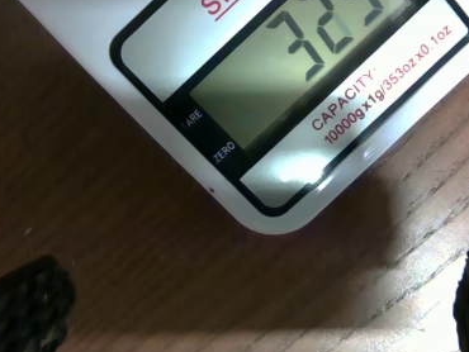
### What left-right and up-down translation of the end effector aligns it with the scale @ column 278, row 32, leaving depth alone, in centimetres? Roughly is fine. Say it as you would aloud.
right zero centimetres / up five centimetres

### Camera-to-display @ column 350, row 0 range, in centimetres? Roughly is fine. Say it as you would aloud.
nine centimetres

### In the wrist-mounted camera's picture, how far above or below the tool's aim does the display @ column 350, row 0 appear, in centimetres? Roughly is fine. Say it as you would aloud.
up six centimetres

### Is the gripper going to be short of the scale even after moving 1 centimetre in the direction it points? True or false?
true

### What direction, left or right, puts the gripper in line with the display @ column 350, row 0?
right

